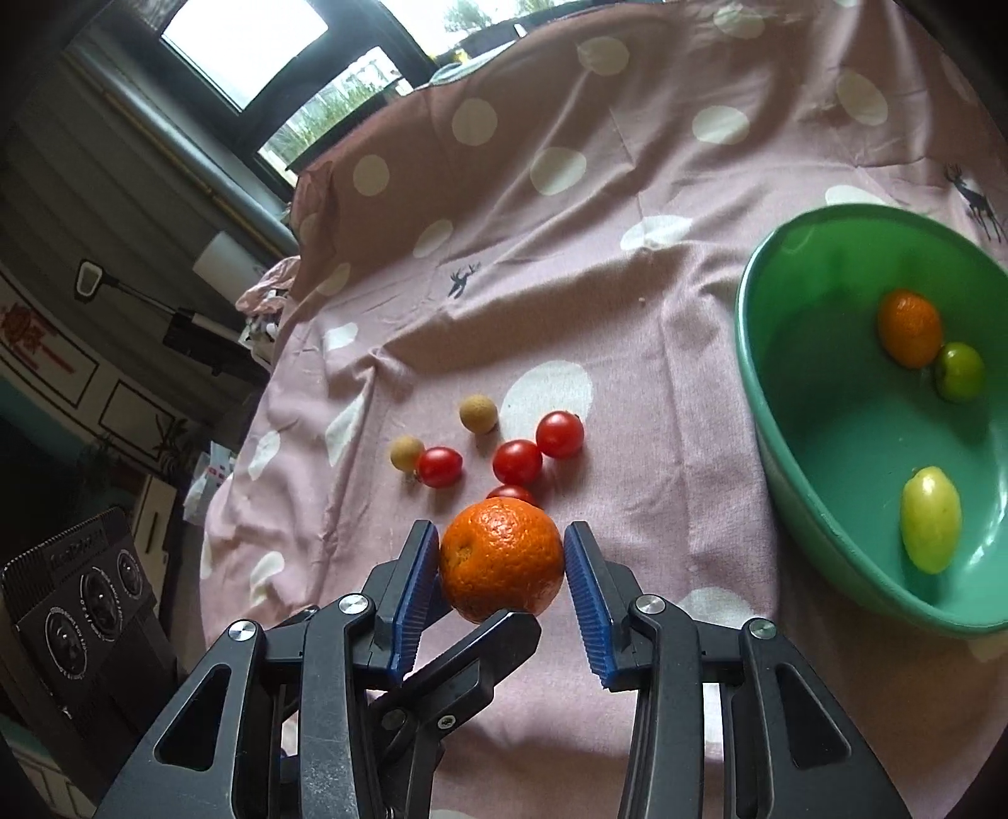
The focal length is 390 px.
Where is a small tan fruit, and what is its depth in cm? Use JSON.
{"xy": [477, 413], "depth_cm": 26.0}
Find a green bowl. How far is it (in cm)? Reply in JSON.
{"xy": [813, 433], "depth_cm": 15.0}
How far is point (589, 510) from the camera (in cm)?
20.3
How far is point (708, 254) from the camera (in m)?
0.20
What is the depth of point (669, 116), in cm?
29.6
